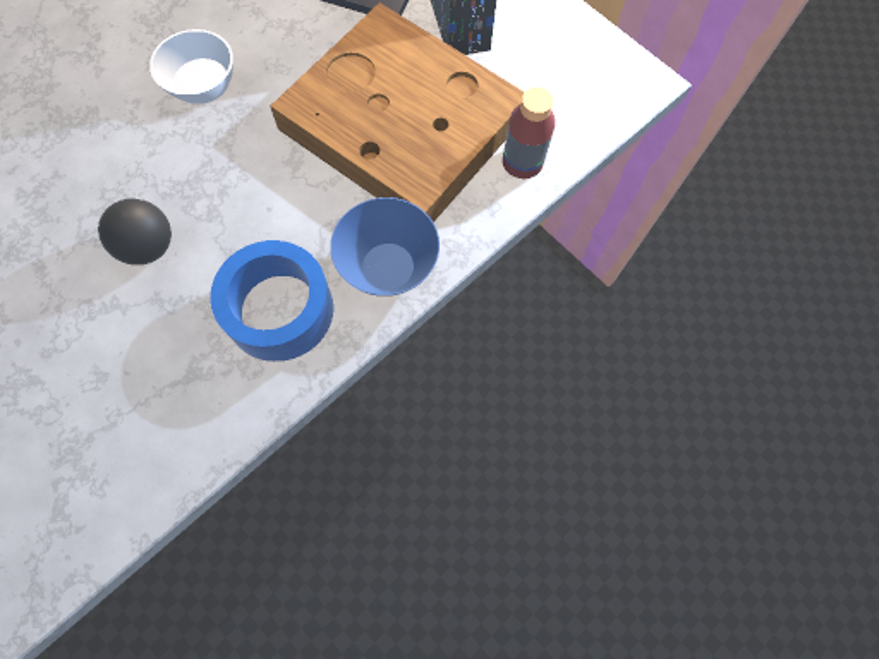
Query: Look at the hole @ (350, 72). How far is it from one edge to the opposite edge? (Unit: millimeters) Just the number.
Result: 54
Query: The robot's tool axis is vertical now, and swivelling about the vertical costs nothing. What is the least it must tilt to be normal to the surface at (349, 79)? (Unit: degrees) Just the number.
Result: 0
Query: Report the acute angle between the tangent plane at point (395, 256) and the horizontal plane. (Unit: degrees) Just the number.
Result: 1
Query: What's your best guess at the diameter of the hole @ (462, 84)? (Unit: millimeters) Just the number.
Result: 35
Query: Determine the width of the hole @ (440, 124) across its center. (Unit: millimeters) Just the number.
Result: 17
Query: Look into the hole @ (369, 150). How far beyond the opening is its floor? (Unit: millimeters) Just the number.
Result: 20
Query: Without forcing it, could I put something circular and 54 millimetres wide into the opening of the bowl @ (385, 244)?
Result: yes
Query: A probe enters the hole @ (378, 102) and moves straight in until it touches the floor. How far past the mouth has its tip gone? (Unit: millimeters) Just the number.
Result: 6
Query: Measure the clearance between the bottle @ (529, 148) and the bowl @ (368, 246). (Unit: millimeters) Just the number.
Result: 121
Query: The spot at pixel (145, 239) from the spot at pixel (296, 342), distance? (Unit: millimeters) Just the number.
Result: 178
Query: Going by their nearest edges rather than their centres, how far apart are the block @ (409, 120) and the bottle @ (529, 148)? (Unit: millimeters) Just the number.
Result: 8
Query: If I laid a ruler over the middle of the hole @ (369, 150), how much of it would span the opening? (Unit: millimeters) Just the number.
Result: 22
